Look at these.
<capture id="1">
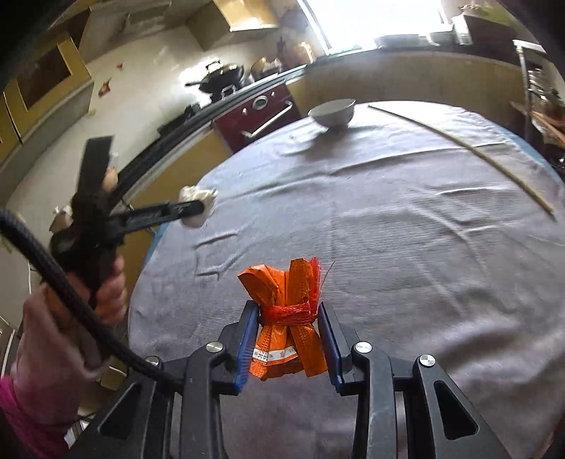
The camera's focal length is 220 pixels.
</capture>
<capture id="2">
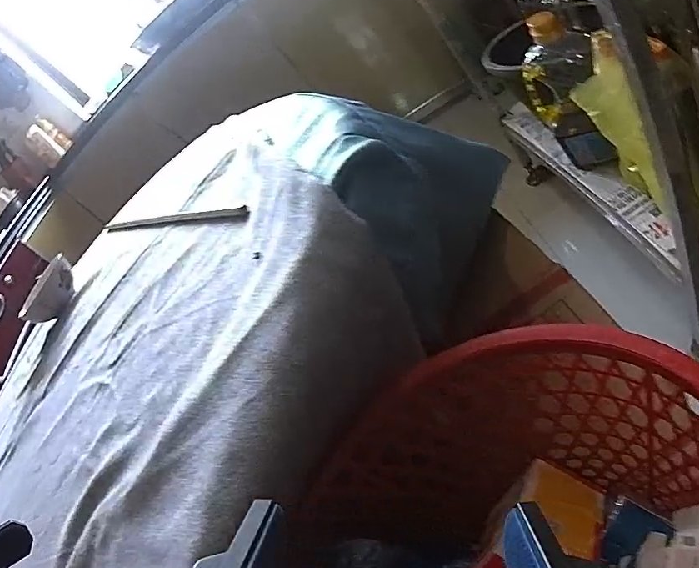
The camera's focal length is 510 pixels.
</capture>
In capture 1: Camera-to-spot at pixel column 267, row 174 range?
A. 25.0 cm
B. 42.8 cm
B
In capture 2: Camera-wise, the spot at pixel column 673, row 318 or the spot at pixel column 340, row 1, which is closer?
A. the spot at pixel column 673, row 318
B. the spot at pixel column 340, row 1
A
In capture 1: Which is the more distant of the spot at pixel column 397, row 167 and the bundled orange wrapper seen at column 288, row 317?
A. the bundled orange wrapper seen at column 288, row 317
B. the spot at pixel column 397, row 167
B
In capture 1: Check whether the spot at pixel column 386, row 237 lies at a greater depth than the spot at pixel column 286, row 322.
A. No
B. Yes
B
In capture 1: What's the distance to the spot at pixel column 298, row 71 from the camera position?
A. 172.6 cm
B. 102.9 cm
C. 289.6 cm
B
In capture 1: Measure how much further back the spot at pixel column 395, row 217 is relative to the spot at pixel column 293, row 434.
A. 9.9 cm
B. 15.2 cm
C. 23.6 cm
A
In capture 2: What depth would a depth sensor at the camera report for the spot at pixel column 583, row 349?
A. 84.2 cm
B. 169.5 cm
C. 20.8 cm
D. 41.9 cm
C
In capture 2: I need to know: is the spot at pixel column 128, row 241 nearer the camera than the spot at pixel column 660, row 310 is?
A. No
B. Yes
B
